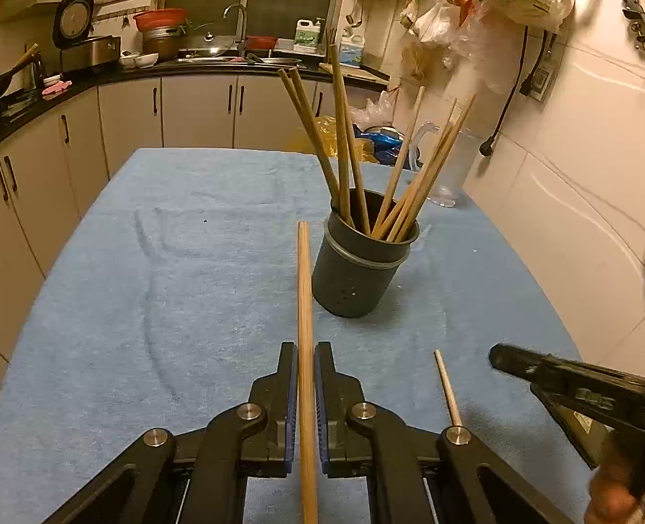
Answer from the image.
Could you estimate how far the blue cloth at <191, 270> is from the camera, in centimetres? -> 30.3
Could you estimate how far the dark holder at <360, 270> is from the camera, in centimetres? -> 25.9
Could you estimate how far point <51, 261> is from the camera, in centimetres? -> 85.0
Could you estimate how far point <223, 451> is from the camera, in centimetres? -> 6.0
Could you estimate how far point <262, 142> is from the camera, in centimetres? -> 142.3
Could you estimate how far point <218, 399> is from the camera, in centimetres? -> 21.1
Need depth of point <271, 38> from the camera. (in centimetres) -> 149.8
Need to know if point <131, 404> is further from the camera than point <176, 47>. -> No
